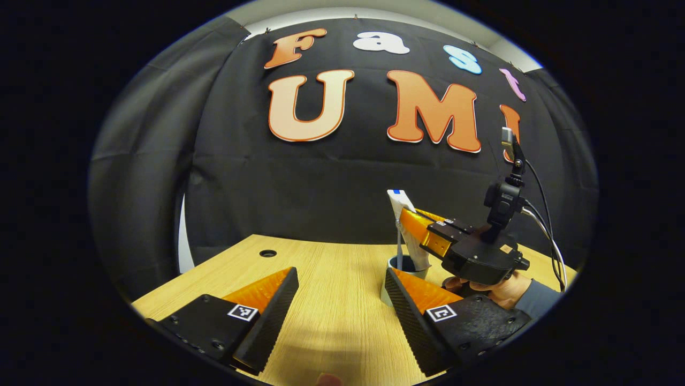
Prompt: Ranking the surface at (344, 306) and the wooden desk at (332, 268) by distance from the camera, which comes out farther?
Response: The wooden desk at (332, 268).

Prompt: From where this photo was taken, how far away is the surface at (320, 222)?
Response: 58.7 centimeters.

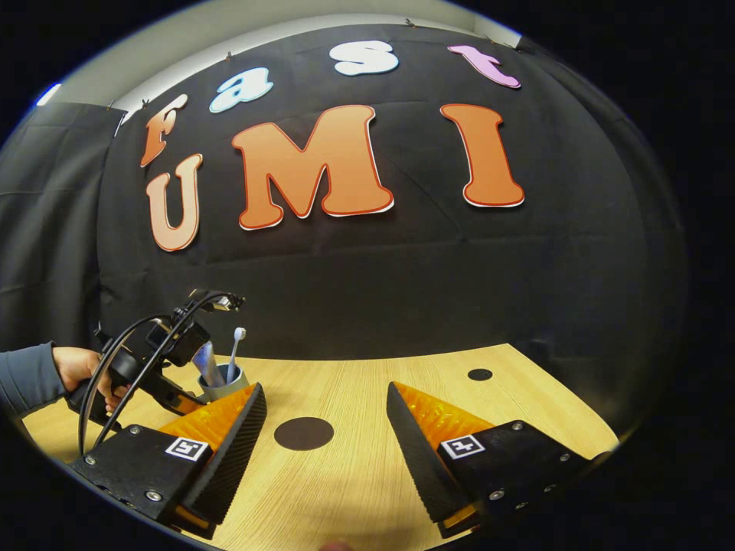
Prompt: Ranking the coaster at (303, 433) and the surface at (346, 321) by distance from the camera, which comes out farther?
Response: The surface at (346, 321).

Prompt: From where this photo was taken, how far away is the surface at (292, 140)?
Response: 46.7 centimeters.

